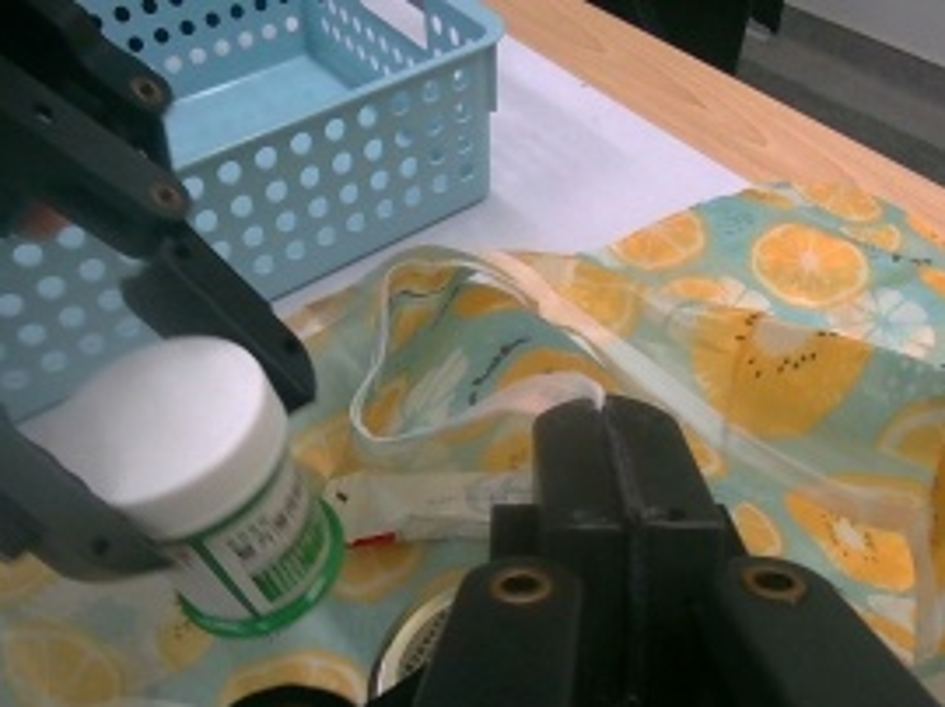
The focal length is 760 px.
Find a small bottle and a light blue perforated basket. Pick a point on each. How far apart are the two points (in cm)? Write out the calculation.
Small bottle: pixel (169, 432), depth ≈ 13.7 cm
Light blue perforated basket: pixel (327, 120), depth ≈ 29.1 cm
Gap in the image plane ≈ 11.8 cm
Depth gap = 29.1 − 13.7 = 15.4 cm
Straight-line distance = √(gap in the image plane² + depth gap²) = √(11.8² + 15.4²) = 19.4 cm
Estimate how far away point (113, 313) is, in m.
0.29
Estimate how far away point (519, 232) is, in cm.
36.5
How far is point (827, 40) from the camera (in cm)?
164.9
